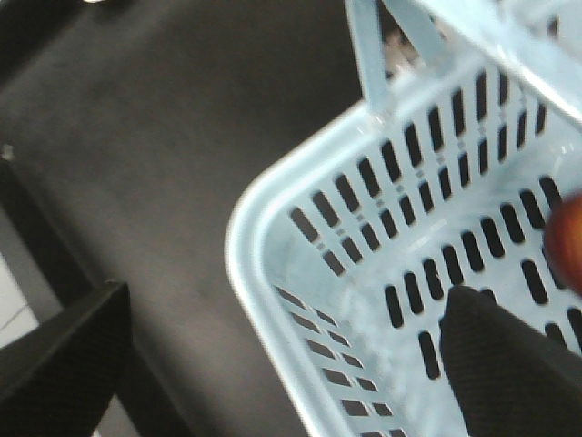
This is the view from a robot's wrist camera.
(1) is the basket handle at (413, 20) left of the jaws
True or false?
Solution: False
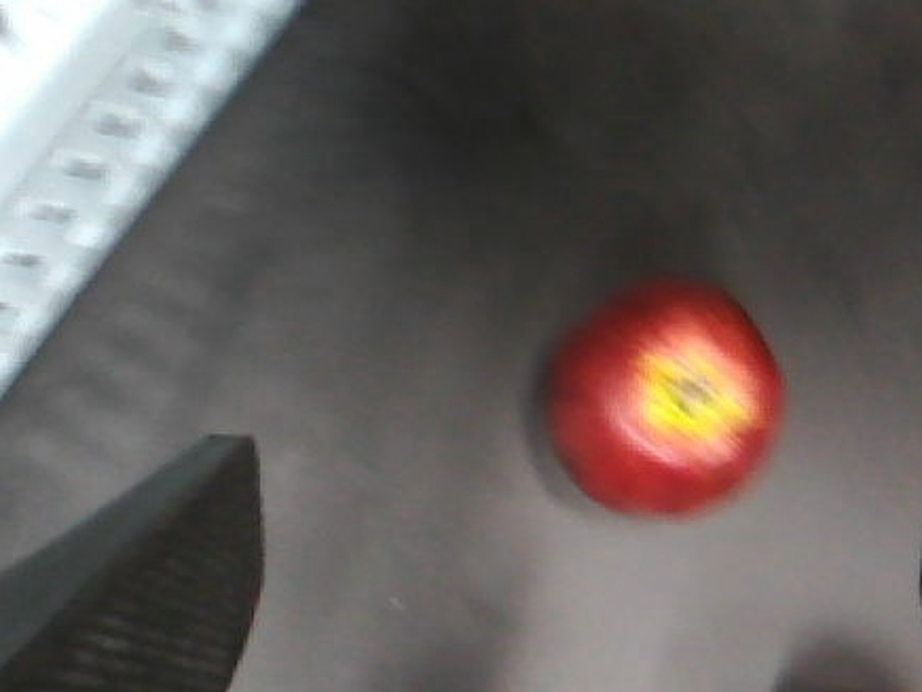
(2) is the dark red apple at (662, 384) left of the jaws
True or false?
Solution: False
